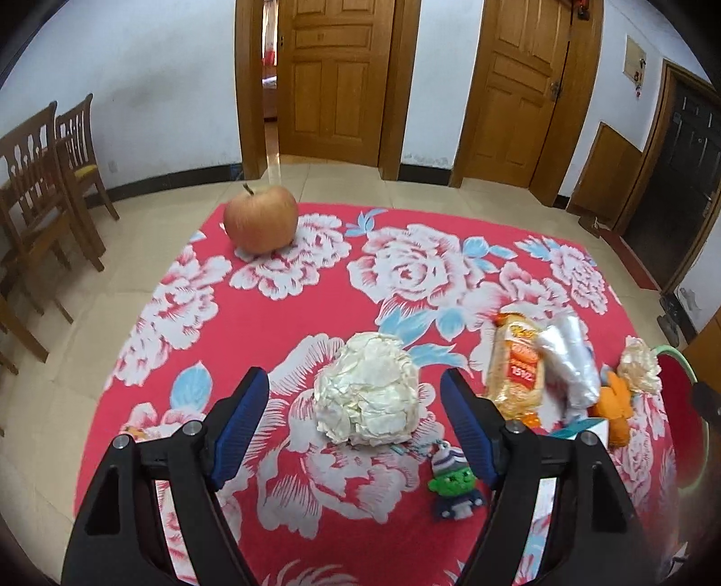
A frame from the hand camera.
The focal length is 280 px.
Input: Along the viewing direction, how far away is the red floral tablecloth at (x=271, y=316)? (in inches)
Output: Approx. 8.1 inches.
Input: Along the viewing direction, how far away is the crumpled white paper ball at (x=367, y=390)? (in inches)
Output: Approx. 4.9 inches.
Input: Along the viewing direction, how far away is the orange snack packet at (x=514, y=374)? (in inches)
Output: Approx. 6.2 inches.
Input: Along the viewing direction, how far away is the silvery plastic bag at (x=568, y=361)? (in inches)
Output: Approx. 5.8 inches.
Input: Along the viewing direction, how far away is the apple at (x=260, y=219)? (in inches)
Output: Approx. 8.6 inches.
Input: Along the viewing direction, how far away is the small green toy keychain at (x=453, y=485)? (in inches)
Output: Approx. 4.6 inches.
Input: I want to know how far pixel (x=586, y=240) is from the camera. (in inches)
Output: Approx. 58.6 inches.
